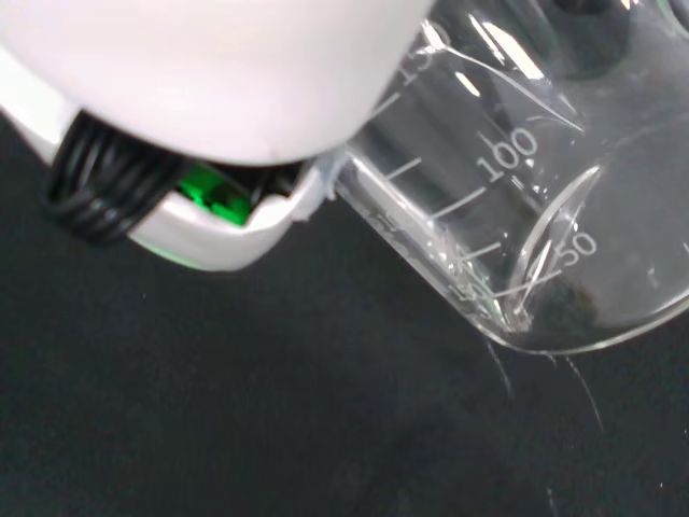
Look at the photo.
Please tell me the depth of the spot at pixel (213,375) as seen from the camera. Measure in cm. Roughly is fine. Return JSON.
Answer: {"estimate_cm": 21}
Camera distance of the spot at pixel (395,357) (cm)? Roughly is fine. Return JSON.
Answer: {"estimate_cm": 23}
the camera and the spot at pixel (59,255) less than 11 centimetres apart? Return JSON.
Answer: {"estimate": false}
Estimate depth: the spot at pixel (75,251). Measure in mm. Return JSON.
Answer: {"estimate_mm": 206}
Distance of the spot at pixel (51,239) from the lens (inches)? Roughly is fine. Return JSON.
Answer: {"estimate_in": 8}
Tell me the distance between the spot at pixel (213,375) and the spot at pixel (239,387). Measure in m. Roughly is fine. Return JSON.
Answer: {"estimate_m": 0.01}
